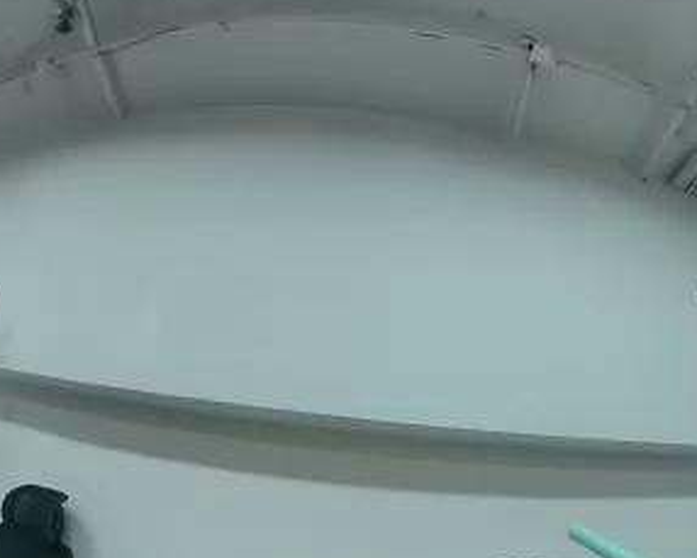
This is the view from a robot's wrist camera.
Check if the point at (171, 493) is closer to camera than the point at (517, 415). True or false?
false
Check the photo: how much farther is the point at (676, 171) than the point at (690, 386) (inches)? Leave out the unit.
31.5
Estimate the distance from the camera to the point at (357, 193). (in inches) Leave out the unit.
61.6
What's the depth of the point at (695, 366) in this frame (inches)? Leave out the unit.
35.2
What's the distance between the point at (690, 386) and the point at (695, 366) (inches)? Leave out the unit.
4.1
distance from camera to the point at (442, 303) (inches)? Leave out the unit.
45.8
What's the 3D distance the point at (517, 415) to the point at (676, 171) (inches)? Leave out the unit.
76.5
